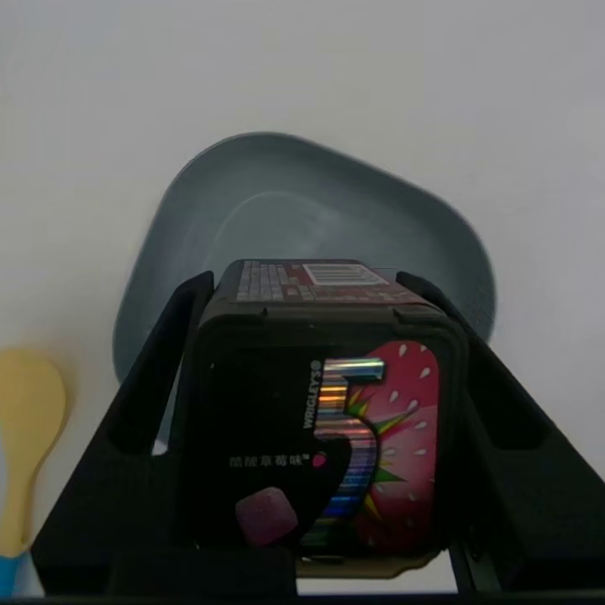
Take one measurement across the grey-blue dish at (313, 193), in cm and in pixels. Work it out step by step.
Actual span ≈ 12.7 cm
Edges: (134, 263), (469, 224)
Span in the image = √((469 − 134)² + (263 − 224)²) = 337 px
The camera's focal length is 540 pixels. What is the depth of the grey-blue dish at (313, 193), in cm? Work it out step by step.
Depth = focal length × actual span ÷ span in the image = 540 × 12.7 ÷ 337 = 20.4 cm
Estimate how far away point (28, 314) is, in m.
0.259
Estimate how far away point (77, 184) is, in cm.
24.8
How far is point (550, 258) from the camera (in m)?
0.207
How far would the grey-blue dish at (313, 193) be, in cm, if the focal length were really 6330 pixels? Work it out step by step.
Depth = focal length × actual span ÷ span in the image = 6330 × 12.7 ÷ 337 = 238.5 cm
